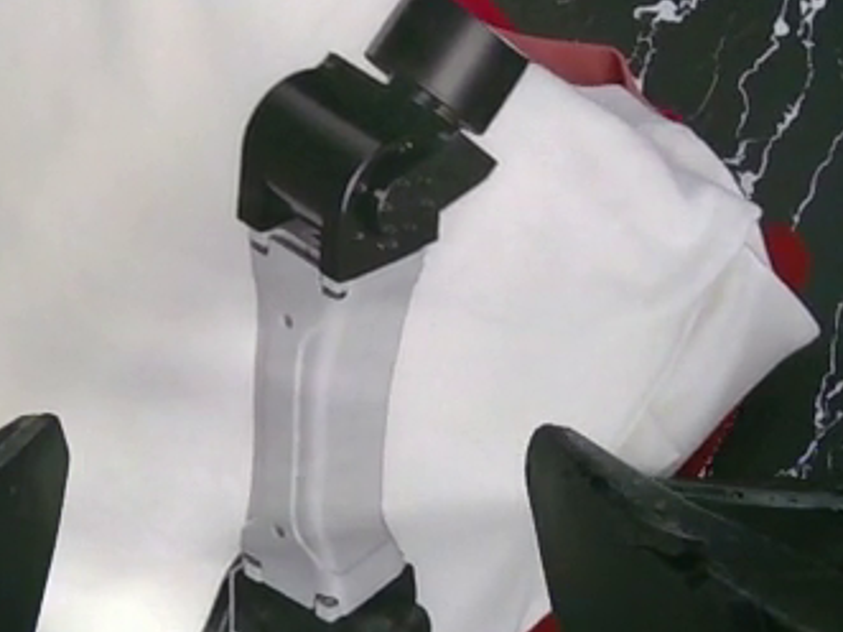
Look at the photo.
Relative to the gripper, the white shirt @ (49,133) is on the left.
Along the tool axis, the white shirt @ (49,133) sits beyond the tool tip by 11.1 cm.
